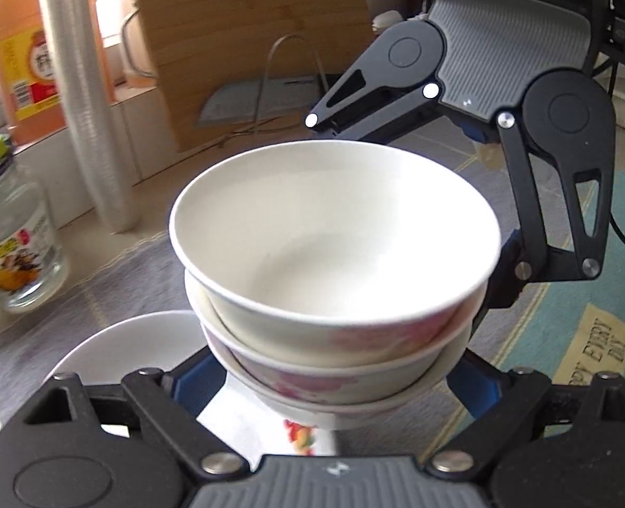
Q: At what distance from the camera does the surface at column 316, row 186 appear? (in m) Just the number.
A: 0.172
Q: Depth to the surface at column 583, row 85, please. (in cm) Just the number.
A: 12.0
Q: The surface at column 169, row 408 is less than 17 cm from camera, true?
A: yep
